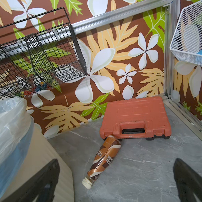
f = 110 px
Let's figure out how wide the brown bottle near 104,159 is. A rough figure will do.
About 51 millimeters.

How far away from the viewer does the brown bottle near 104,159 sit? A rough figure will do.
It's 368 millimeters away.

